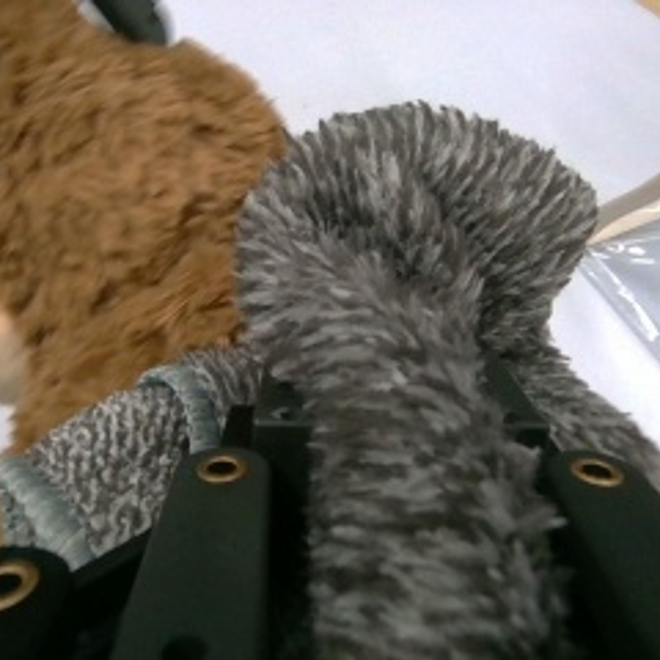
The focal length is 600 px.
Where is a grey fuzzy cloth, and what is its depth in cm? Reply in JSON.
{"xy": [416, 224], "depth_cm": 8.8}
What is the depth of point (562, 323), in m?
0.261
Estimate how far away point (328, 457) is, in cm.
7.1
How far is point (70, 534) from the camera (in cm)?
8.8
